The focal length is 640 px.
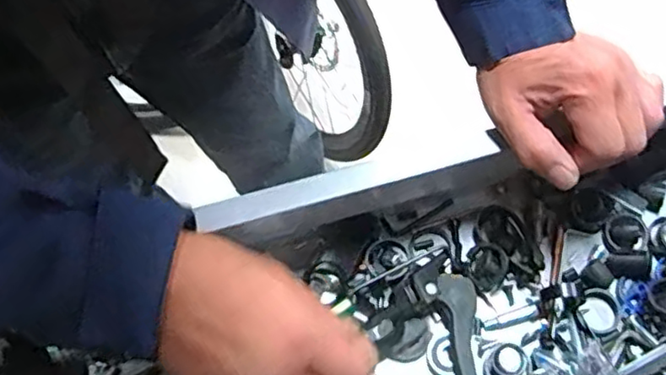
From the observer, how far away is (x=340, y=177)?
425 mm

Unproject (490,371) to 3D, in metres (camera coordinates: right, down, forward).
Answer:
(0.111, 0.129, 0.436)

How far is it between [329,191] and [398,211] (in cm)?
9.8

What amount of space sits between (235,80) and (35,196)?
15.31 inches

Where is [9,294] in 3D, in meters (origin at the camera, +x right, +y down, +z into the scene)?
(-0.154, 0.052, 0.327)

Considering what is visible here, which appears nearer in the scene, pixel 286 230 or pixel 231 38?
pixel 286 230

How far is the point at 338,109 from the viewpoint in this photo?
1154mm

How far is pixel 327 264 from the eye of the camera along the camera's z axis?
457mm

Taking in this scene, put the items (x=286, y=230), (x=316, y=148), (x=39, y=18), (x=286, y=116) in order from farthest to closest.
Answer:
(x=316, y=148)
(x=286, y=116)
(x=286, y=230)
(x=39, y=18)

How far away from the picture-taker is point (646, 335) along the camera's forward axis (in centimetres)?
42.5

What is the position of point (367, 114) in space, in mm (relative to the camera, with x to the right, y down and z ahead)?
(59, -121, 1065)

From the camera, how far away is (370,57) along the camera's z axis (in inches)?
40.20

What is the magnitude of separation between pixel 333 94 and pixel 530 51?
0.772 metres

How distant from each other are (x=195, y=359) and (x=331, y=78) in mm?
853

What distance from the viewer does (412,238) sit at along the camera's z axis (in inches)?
19.20

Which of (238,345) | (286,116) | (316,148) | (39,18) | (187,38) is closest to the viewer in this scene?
(238,345)

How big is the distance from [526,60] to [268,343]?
0.761 feet

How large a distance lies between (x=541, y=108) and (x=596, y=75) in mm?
39

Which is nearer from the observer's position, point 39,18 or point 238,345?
point 238,345

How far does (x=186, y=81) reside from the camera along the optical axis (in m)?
0.693

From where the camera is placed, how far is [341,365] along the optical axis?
13.76 inches

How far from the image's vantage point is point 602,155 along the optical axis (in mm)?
377

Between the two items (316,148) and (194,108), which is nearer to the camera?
(194,108)
